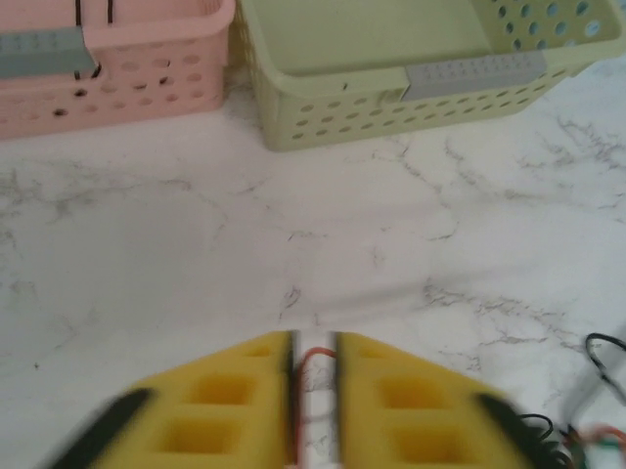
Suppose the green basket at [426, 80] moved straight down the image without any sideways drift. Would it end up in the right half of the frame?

Yes

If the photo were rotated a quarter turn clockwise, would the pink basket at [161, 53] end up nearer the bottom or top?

Top

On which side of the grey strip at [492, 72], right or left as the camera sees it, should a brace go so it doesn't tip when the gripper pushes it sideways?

Right

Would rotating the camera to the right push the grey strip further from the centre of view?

No

